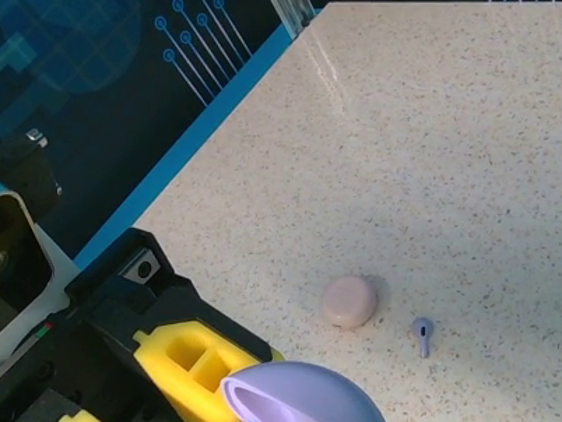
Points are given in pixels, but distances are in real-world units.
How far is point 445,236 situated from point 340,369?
14.9cm

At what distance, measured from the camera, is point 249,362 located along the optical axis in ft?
0.482

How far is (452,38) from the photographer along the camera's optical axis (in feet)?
2.172

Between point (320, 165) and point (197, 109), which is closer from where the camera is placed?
point (320, 165)

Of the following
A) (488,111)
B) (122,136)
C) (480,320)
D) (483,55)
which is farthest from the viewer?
(122,136)

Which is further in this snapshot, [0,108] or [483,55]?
[0,108]

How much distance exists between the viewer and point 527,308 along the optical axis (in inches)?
16.12

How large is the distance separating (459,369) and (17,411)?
0.334 meters

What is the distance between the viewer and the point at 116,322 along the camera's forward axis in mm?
156

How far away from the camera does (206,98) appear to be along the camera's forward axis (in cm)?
85.0

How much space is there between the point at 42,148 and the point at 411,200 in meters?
0.434

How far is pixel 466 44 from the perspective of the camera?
0.642 meters

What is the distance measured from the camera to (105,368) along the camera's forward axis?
16.7cm

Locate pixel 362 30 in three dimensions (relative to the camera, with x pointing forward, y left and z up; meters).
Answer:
(0.764, -0.109, 0.241)

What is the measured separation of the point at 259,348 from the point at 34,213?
0.071 metres

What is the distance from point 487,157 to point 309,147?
0.208 metres

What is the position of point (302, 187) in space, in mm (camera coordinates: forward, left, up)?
(615, -24, 25)

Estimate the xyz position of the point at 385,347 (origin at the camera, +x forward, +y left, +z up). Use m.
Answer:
(0.442, -0.085, -0.111)

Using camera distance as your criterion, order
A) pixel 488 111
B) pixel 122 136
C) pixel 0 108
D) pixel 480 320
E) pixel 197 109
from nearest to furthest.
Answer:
1. pixel 480 320
2. pixel 488 111
3. pixel 0 108
4. pixel 122 136
5. pixel 197 109

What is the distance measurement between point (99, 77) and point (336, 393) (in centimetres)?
69.7

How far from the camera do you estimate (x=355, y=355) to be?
449 millimetres

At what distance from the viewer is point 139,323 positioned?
0.156 meters
